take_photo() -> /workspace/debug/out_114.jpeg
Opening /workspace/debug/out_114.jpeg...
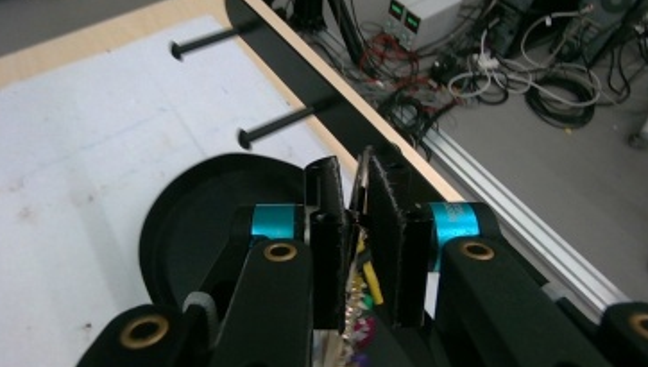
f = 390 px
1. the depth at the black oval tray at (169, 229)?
about 0.3m
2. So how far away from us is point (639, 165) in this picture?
about 1.2m
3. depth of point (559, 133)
about 1.3m
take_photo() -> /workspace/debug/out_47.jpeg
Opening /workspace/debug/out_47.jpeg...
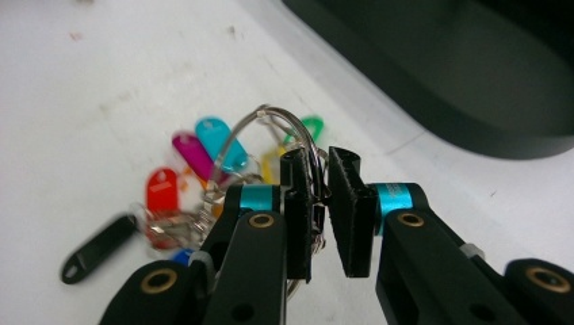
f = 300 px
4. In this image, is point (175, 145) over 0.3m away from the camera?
no
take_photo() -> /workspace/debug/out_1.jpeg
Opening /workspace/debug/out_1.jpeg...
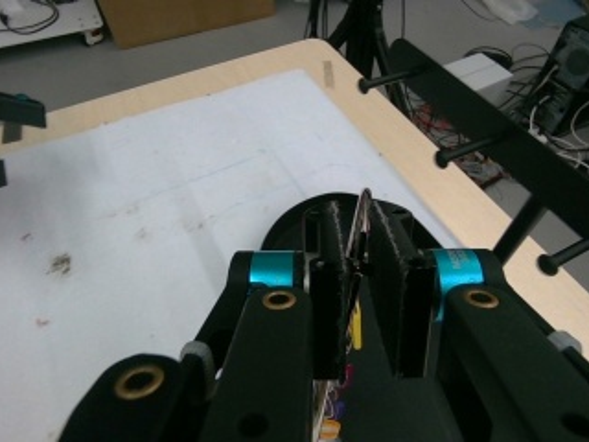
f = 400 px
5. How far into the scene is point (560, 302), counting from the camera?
about 0.4m
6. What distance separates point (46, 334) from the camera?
about 0.3m
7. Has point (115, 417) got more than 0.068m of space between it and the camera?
no
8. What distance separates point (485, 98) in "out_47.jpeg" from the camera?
about 0.2m
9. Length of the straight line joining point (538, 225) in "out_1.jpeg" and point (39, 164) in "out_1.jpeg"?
about 1.3m
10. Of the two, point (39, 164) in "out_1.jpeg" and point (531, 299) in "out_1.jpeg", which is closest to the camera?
point (531, 299) in "out_1.jpeg"
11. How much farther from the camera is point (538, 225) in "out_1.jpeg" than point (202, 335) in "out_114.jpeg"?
1.1m
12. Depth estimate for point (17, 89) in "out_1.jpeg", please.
about 1.6m
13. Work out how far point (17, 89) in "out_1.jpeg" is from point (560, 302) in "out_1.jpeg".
about 1.9m
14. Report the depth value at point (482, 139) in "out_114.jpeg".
about 1.3m
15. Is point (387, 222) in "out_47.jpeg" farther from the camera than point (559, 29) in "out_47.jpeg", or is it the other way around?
point (559, 29) in "out_47.jpeg"
